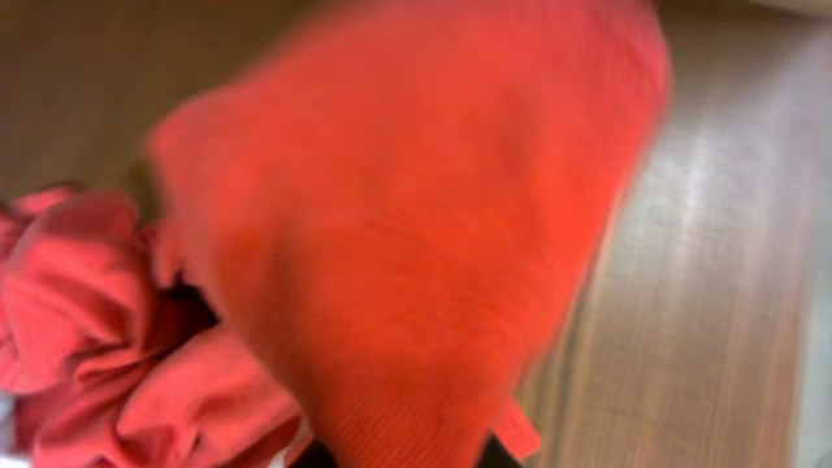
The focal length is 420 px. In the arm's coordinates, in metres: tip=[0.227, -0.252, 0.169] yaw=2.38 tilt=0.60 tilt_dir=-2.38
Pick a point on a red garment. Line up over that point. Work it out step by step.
Red garment: pixel (397, 176)
Spot straight below the gripper: (403, 332)
Gap right in the picture ≈ -0.005 m
Gap up in the picture ≈ 0.098 m
Picture right, in the arm's axes = (cos(yaw), sin(yaw)) = (cos(2.38), sin(2.38)) = (-0.724, 0.690)
Picture up, in the arm's axes = (-sin(yaw), cos(yaw)) = (-0.690, -0.724)
Move = gap right × picture right + gap up × picture up = -0.005 × (-0.724, 0.690) + 0.098 × (-0.690, -0.724) = (-0.064, -0.074) m
Target = tip + move = (0.227, -0.252) + (-0.064, -0.074) = (0.163, -0.326) m
Length of the move = √((-0.064)² + (-0.074)²) = 0.098 m
Already lined up (within 0.02 m)? 0.098 ≥ 0.02, so no
